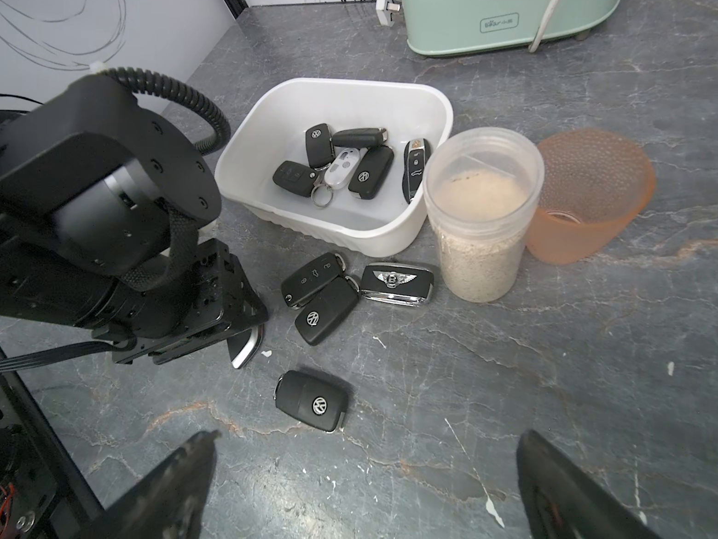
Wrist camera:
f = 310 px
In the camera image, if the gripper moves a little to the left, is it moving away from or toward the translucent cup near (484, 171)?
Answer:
away from
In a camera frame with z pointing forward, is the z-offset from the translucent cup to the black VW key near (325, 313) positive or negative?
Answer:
positive
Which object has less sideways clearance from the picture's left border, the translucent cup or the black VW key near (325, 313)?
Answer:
the black VW key
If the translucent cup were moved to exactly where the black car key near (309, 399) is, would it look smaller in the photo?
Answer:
yes
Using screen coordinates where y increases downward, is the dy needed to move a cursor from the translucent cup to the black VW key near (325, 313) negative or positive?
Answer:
positive
